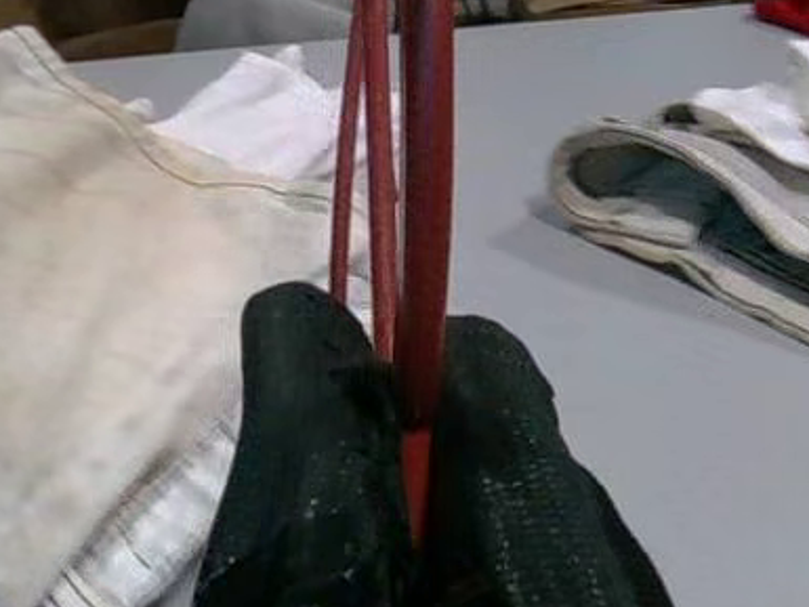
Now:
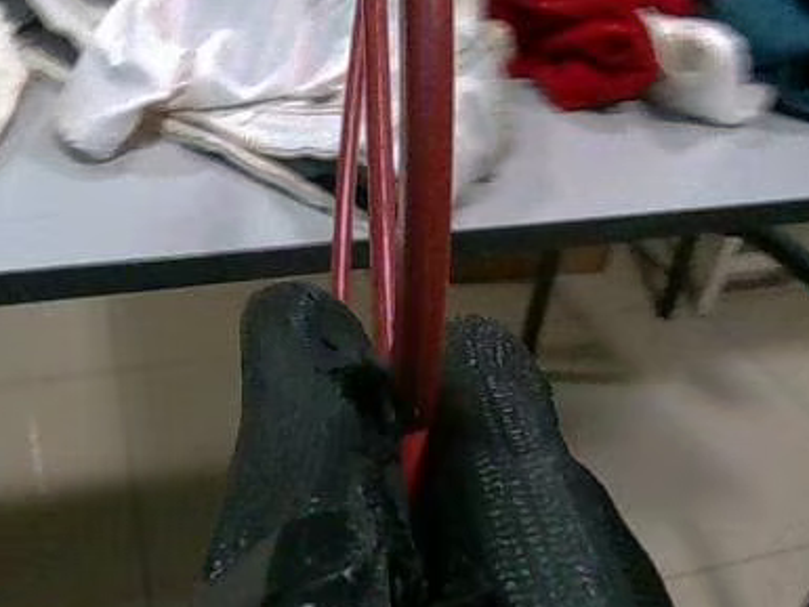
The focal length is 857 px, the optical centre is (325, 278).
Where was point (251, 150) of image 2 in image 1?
out of view
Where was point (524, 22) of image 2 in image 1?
out of view
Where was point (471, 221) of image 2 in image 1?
out of view
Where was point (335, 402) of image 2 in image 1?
on the gripper
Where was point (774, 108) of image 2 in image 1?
out of view
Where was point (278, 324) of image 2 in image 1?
on the gripper
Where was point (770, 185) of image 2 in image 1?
out of view
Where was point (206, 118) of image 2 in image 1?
out of view
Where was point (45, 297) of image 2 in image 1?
out of view
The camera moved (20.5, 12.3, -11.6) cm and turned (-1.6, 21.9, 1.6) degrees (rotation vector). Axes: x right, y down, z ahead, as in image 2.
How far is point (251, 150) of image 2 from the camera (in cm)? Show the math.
Same point in image 1: out of view, so can't triangulate
Depth ≈ 42.8 cm
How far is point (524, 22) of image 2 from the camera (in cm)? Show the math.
Same point in image 1: out of view, so can't triangulate
Depth ≈ 56.0 cm
